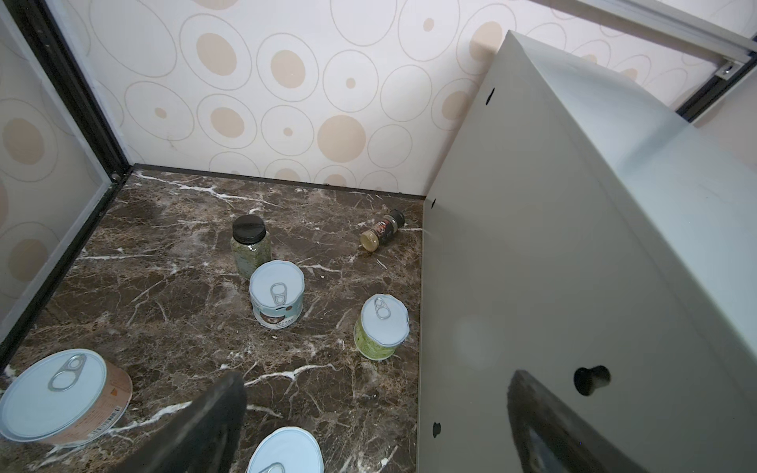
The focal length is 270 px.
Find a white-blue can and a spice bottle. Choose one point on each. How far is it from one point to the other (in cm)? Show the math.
White-blue can: at (277, 281), depth ≈ 38.1 cm
Spice bottle: at (377, 235), depth ≈ 51.7 cm
Difference across the image ≈ 15.7 cm
Depth difference = 51.7 - 38.1 = 13.6 cm
Straight-line distance = sqrt(difference across the image^2 + depth difference^2) = sqrt(15.7^2 + 13.6^2) = 20.8 cm
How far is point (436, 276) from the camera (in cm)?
44.7
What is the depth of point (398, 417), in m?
0.371
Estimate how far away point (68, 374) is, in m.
0.268
